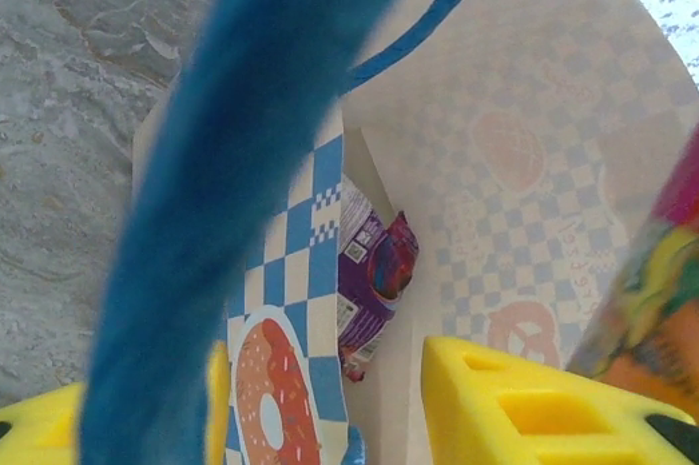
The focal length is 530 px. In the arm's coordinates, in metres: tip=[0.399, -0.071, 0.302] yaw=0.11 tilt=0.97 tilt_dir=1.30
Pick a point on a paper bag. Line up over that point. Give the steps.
Paper bag: at (524, 135)
Going straight down, the gripper lands at: (245, 376)
Offset right in the image ≈ 0.185 m
Offset up in the image ≈ 0.137 m
Image right, in the arm's axes = (cos(yaw), sin(yaw)) = (cos(0.11), sin(0.11)) = (0.994, 0.110)
Image up, in the arm's axes = (-sin(yaw), cos(yaw)) = (-0.110, 0.994)
Move = offset right · image right + offset up · image up = 0.185 · (0.994, 0.110) + 0.137 · (-0.110, 0.994) = (0.169, 0.157) m
Goal = tip + move = (0.399, -0.071) + (0.169, 0.157) = (0.568, 0.086) m
Length of the move = √(0.169² + 0.157²) = 0.231 m
Lined up before the move (within 0.02 m)? 0.231 ≥ 0.02, so no
